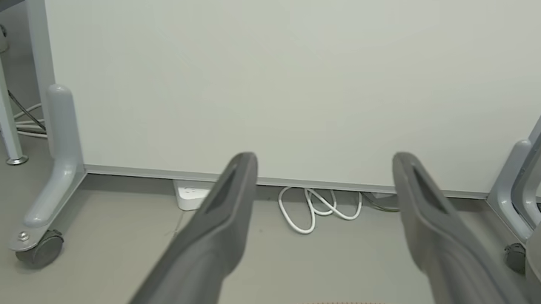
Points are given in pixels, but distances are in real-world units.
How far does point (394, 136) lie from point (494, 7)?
0.31 metres

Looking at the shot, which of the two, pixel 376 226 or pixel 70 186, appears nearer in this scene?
pixel 70 186

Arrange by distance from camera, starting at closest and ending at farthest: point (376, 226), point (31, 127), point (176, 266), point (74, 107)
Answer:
point (176, 266) < point (74, 107) < point (376, 226) < point (31, 127)

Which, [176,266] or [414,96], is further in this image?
[414,96]

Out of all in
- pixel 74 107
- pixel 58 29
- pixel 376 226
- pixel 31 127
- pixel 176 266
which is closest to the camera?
pixel 176 266

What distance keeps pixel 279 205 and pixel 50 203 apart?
0.42 meters

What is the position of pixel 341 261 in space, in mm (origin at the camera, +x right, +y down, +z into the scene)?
(141, 219, 719)

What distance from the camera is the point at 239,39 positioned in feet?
2.06

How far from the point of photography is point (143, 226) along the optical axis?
2.488 ft

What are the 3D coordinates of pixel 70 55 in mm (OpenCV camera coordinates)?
(-326, -162, 649)

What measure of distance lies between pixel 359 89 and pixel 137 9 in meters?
0.40

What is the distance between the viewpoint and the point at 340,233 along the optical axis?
78.5 cm

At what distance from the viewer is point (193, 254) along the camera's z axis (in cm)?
7.8

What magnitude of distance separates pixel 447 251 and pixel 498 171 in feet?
2.90

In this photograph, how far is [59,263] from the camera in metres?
0.67

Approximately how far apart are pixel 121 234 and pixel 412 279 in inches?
22.29

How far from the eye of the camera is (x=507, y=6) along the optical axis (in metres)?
0.58

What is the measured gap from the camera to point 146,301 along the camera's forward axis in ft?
0.22

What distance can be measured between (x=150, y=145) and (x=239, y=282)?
0.31m

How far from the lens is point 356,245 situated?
76.0 cm

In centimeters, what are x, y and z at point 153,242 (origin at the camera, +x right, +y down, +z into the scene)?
(-21.4, 16.7, 72.5)

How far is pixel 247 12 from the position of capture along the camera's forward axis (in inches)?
23.65

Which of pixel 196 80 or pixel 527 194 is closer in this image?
pixel 196 80
